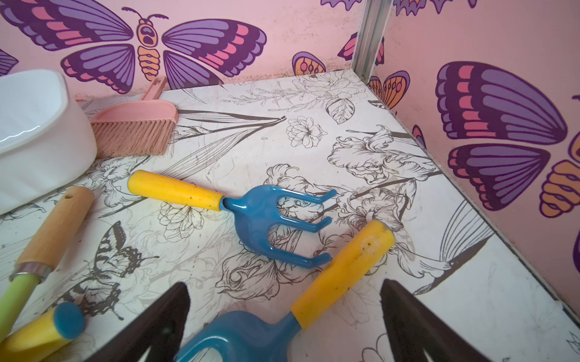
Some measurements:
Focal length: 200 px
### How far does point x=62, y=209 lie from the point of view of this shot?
7.4 in

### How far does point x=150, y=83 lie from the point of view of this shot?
14.2 in

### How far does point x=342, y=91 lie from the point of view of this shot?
14.2 in

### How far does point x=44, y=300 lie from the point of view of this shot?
6.5 in

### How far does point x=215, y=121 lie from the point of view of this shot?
12.1 in

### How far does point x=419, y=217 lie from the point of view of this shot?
8.2 in

